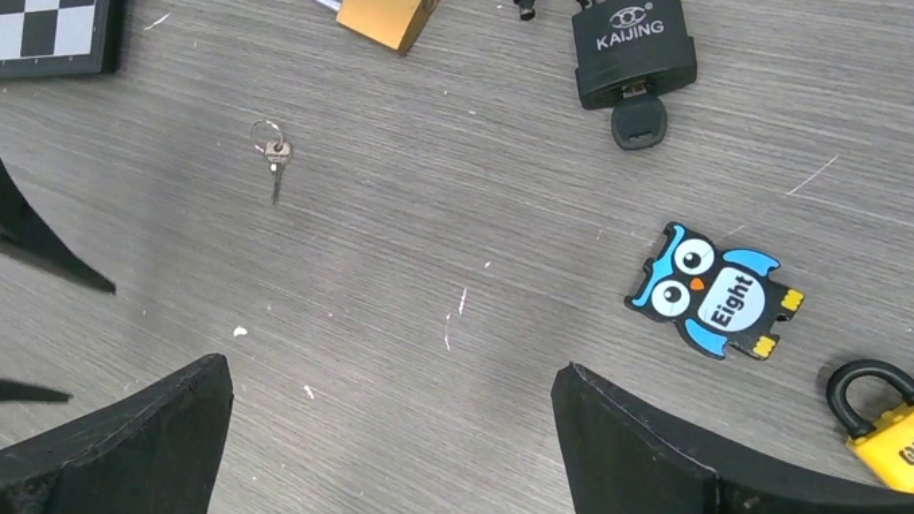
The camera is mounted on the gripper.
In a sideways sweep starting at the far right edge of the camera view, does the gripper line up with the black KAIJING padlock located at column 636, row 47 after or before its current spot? before
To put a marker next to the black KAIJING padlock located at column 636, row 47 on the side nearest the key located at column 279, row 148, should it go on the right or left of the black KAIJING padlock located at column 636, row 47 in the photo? left
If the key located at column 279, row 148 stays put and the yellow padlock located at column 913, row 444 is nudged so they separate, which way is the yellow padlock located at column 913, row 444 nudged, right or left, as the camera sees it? right
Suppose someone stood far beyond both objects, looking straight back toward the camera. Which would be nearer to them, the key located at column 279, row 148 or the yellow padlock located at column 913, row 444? the key
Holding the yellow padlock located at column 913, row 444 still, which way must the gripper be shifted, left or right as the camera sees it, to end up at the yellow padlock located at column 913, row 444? right
